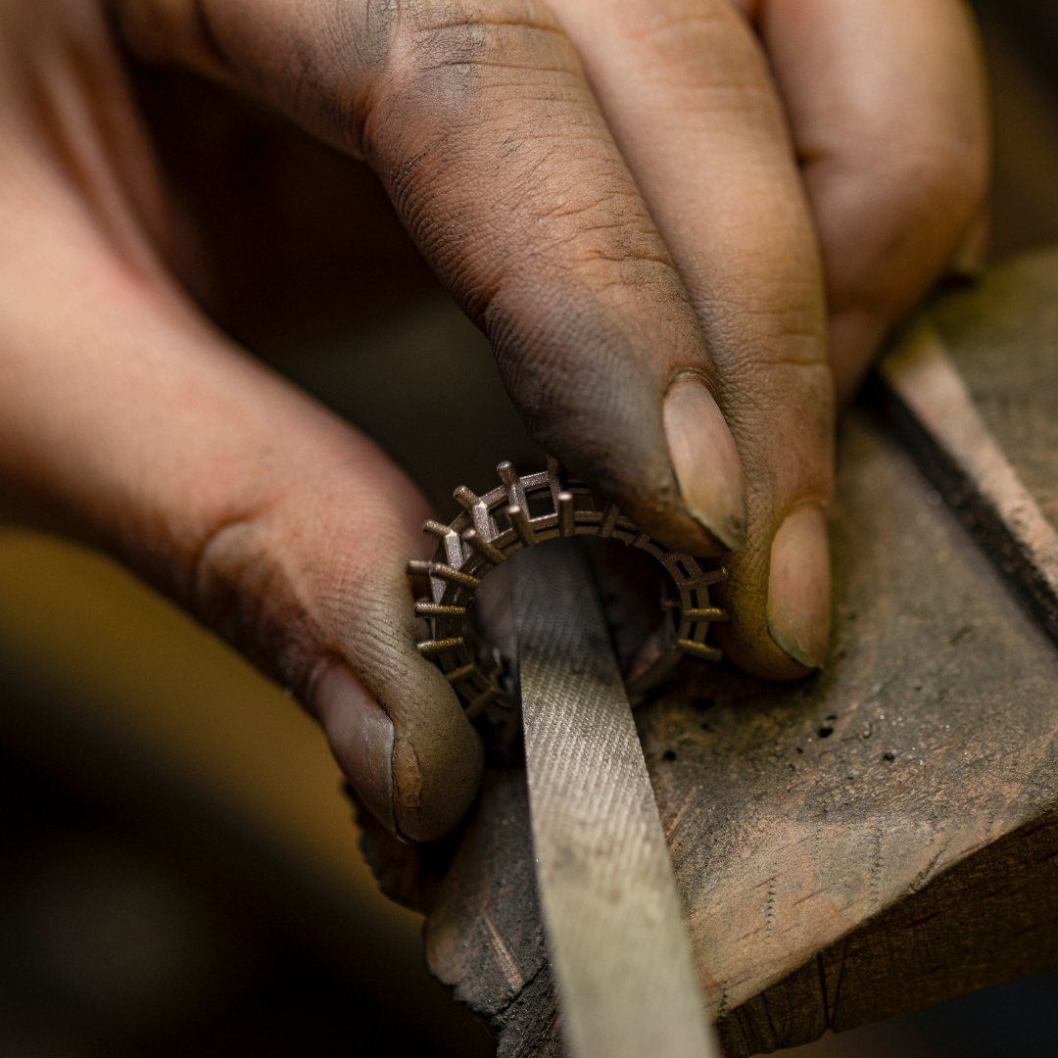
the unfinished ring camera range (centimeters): 11.2
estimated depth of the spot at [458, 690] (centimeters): 12.2
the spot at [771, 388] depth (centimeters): 12.3
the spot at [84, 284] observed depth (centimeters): 14.0
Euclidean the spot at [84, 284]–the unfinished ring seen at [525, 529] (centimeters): 5.4
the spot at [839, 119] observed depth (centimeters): 14.3
